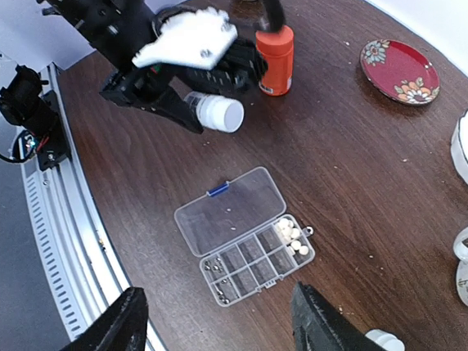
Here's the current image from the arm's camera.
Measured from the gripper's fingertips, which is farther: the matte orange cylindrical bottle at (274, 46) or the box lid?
The matte orange cylindrical bottle.
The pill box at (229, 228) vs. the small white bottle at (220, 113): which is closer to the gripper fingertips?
The small white bottle.
